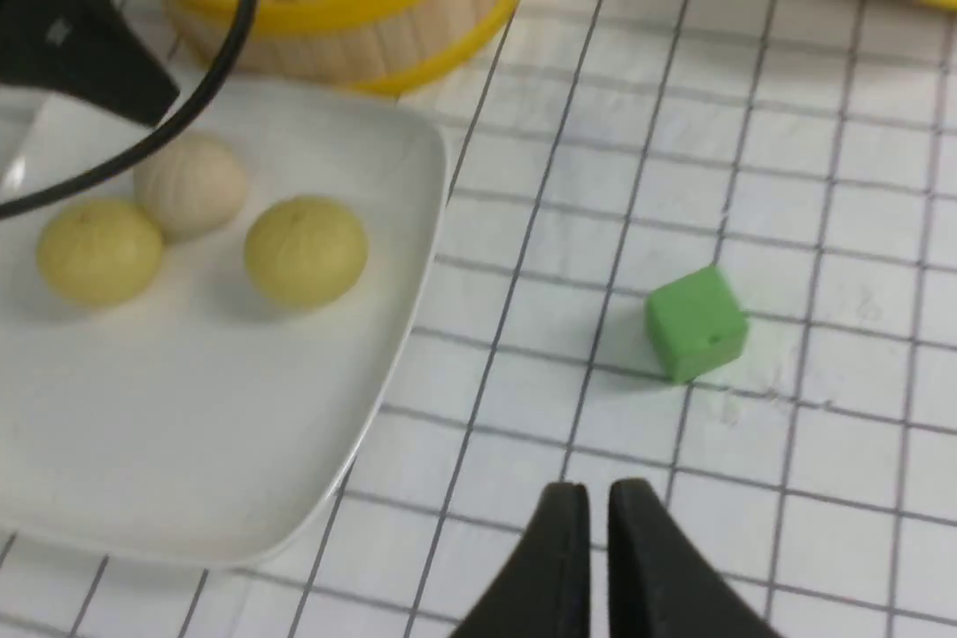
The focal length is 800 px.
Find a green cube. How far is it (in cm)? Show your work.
Position in the image: (694, 322)
Edge pixels: (675, 280), (716, 368)
Apparent size = √((716 − 675)² + (368 − 280)²) = 97 px
Physical size ≈ 4.3 cm
Distance = focal length × physical size ÷ apparent size = 800 × 4.3 ÷ 97 = 35.5 cm
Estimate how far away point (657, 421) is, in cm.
35.5
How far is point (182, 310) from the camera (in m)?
0.398
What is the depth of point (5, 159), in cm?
44.2
